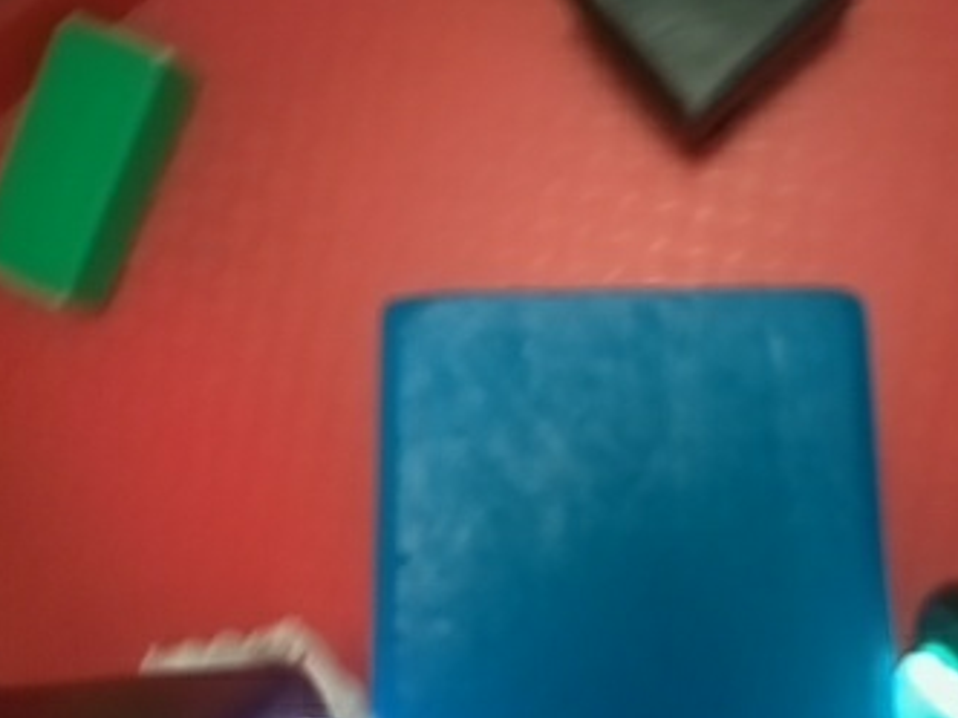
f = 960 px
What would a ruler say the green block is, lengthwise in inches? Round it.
2 in

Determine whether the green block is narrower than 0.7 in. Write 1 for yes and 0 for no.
0

